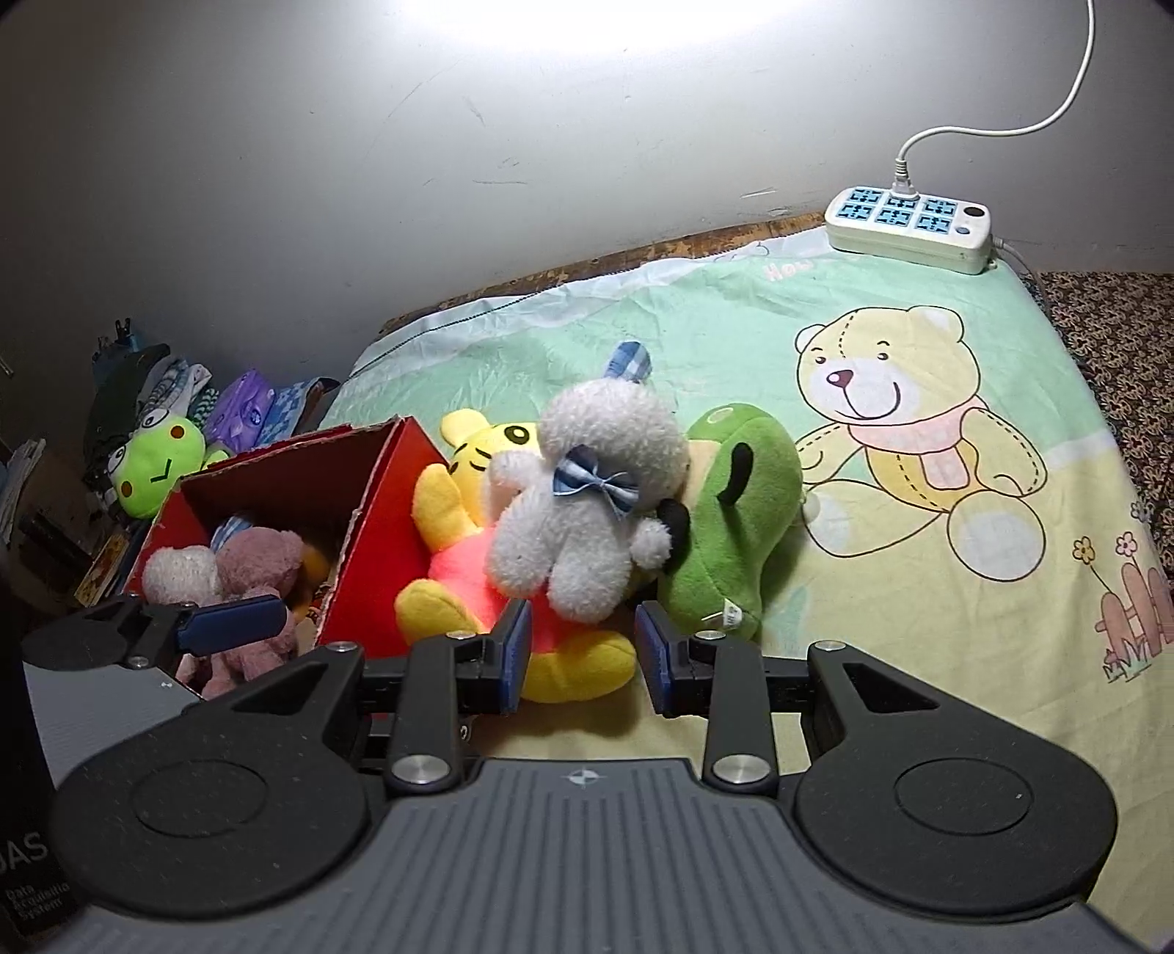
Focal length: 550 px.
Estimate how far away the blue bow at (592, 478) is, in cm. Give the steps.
Actual span ≈ 4.1 cm
Endpoints: (557, 465), (638, 495)
Span in the image = sqrt((638 - 557)^2 + (495 - 465)^2) = 86 px
Distance from the camera = focal length * actual span / span in the image = 550 * 4.1 / 86 = 26.2 cm
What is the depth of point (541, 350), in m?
0.512
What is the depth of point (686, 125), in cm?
48.7
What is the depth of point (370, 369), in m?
0.649
